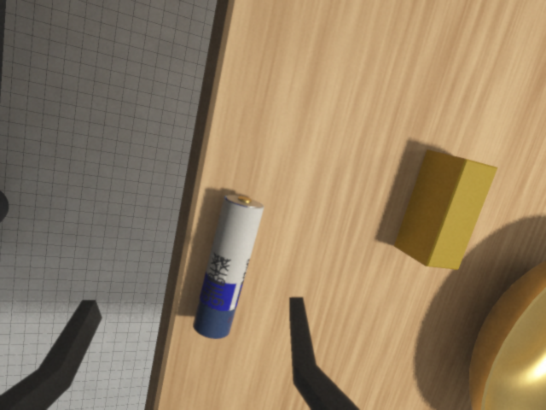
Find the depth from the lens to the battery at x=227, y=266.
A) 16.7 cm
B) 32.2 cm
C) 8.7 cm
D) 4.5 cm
A)
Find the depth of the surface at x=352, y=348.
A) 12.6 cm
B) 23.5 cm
B)
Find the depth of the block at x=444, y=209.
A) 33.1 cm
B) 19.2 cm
B)
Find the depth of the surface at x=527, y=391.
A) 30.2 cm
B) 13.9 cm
A)
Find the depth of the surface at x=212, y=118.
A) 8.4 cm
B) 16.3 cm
B)
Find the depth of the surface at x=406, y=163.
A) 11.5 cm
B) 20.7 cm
B)
